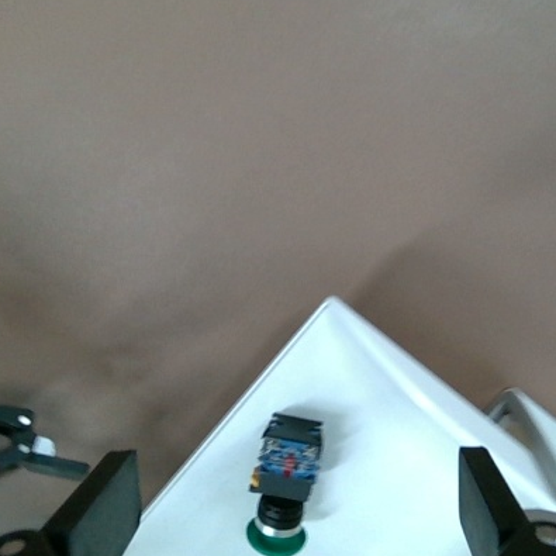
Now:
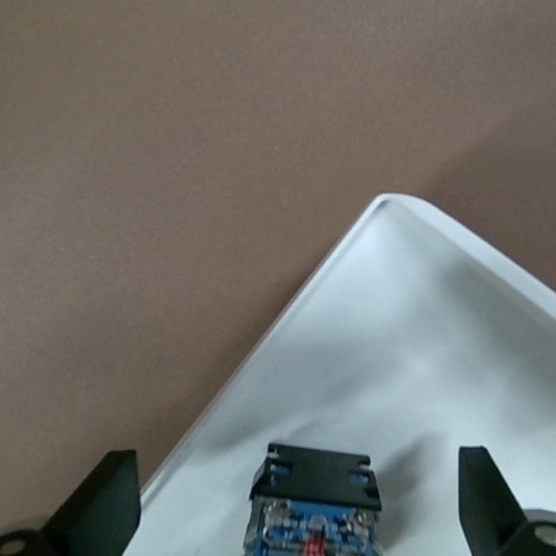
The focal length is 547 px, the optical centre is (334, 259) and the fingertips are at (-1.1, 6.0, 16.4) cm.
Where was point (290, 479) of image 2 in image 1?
[281, 429]
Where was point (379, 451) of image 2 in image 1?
[326, 418]
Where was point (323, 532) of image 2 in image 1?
[293, 454]
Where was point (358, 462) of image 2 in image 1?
[315, 424]
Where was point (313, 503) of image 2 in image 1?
[290, 441]
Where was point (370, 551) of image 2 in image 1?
[315, 464]
